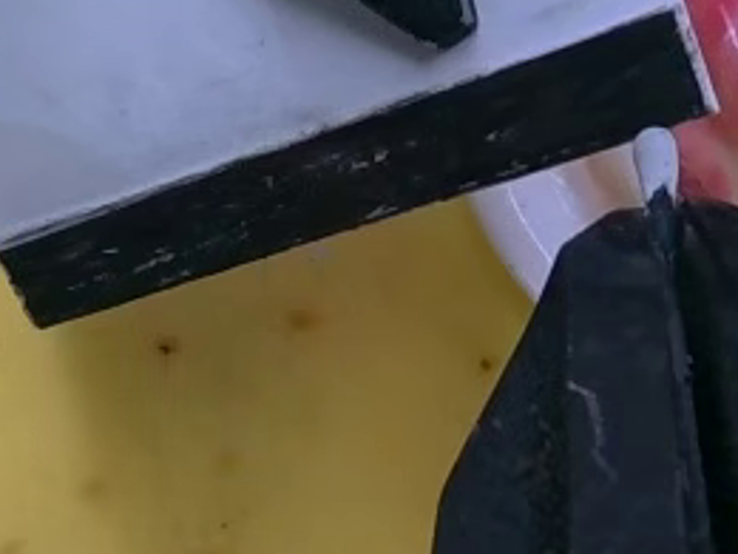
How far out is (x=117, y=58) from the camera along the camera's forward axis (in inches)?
4.94

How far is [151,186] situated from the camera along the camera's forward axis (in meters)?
0.126

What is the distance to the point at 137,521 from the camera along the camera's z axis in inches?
7.23

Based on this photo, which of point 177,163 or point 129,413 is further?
point 129,413

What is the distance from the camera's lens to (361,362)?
0.661 feet

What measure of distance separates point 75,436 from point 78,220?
0.215ft

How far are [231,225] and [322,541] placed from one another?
0.078 metres

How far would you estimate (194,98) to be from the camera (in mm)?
123

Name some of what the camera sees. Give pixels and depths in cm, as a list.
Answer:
- match (651, 160): 10.8 cm

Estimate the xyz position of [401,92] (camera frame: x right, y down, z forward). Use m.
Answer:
(0.003, -0.019, 0.115)

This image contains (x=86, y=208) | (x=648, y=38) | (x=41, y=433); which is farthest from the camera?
(x=41, y=433)

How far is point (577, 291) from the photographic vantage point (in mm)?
80

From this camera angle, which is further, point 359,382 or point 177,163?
point 359,382

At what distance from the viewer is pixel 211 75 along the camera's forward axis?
0.122m

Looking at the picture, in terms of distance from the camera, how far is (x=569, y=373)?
72mm

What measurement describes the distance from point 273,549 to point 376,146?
0.293ft

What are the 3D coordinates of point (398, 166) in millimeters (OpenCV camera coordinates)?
(3, -12, 119)
